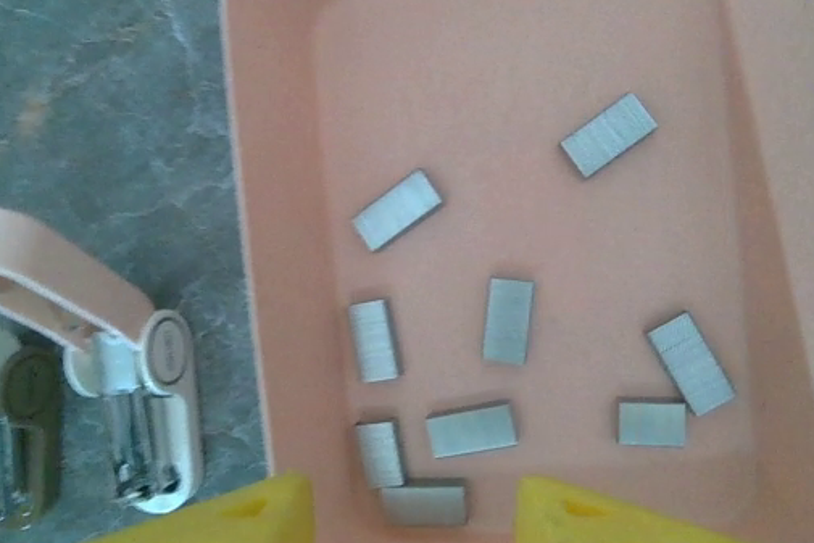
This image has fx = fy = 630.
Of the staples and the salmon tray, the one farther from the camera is the staples.
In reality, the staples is 1.3 centimeters wide.
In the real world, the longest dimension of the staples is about 2.5 centimeters.
